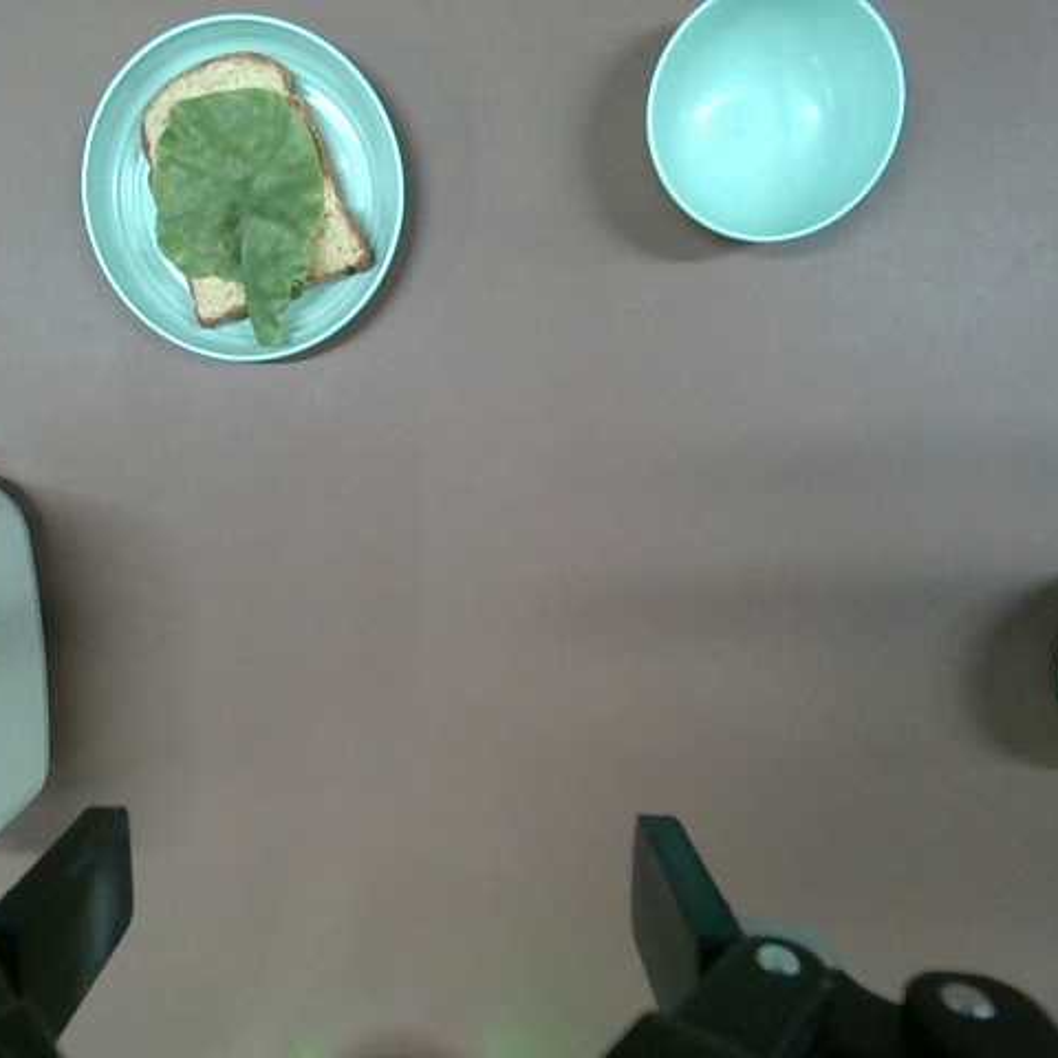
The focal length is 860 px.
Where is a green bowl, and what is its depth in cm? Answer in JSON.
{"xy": [774, 111], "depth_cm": 48.9}
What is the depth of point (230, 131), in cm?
49.9
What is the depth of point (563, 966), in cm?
63.3
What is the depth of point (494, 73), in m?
0.510
